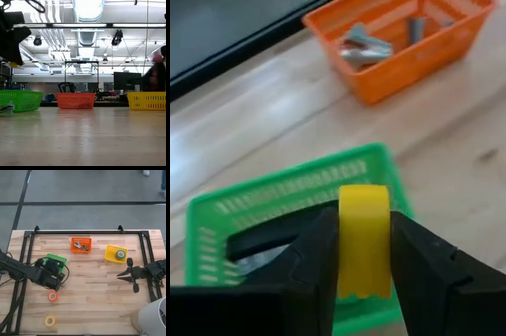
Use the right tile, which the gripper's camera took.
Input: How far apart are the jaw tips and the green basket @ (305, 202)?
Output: 13.1cm
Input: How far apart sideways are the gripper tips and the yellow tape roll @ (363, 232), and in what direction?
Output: 0.1cm to the left
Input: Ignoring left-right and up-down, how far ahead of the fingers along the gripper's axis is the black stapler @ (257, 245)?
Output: 8.9cm
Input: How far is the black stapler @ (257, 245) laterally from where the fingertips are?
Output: 6.7cm to the left
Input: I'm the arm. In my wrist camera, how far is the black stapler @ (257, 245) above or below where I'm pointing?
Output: 6.9cm down
